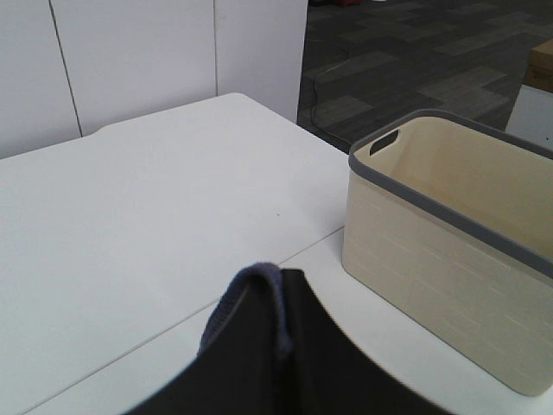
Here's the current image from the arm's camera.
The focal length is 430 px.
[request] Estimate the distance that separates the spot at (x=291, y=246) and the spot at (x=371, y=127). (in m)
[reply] 2.007
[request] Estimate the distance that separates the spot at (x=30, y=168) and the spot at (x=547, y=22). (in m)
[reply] 5.358
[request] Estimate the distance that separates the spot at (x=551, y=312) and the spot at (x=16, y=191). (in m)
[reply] 0.875
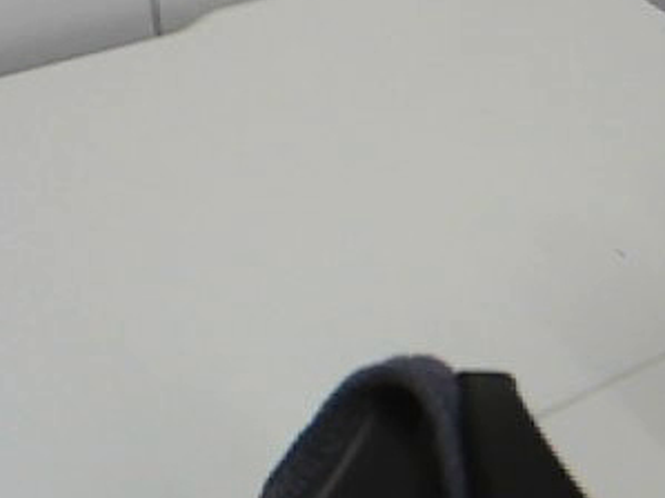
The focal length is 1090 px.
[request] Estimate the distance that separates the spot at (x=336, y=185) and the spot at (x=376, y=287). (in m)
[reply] 0.125
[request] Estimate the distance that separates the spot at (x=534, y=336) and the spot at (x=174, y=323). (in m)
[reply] 0.246
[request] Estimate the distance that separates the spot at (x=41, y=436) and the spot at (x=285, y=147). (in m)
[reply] 0.326
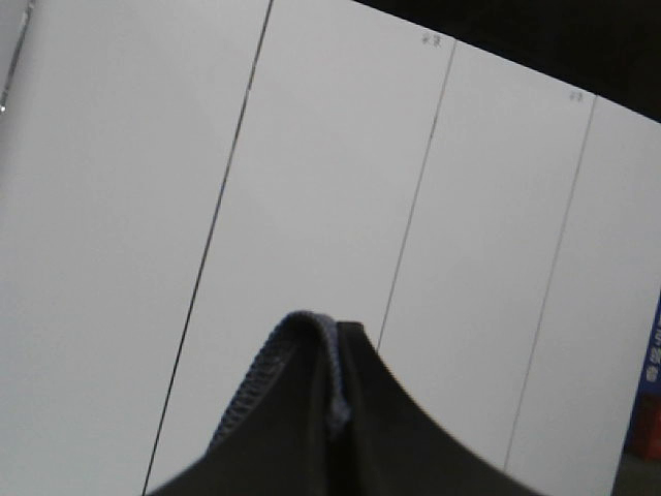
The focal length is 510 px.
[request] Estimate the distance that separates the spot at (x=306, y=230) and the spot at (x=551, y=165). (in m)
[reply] 0.548
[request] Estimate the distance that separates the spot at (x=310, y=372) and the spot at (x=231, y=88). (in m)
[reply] 0.888
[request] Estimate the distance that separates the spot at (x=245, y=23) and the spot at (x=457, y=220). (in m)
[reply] 0.561
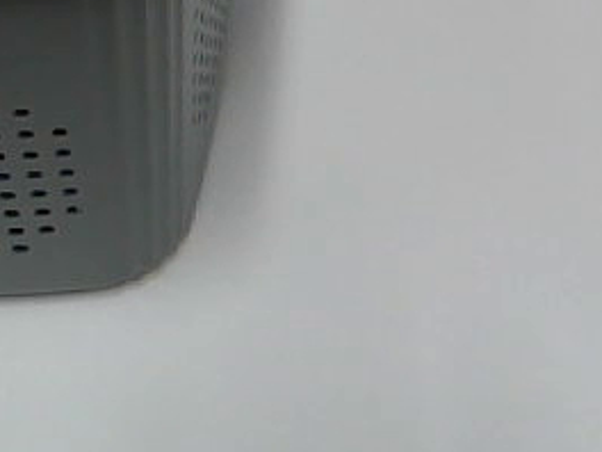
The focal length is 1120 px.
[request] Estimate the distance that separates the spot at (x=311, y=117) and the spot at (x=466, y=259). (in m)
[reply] 0.097
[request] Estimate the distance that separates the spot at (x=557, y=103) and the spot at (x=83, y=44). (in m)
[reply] 0.259
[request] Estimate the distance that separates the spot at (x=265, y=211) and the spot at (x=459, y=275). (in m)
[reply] 0.082
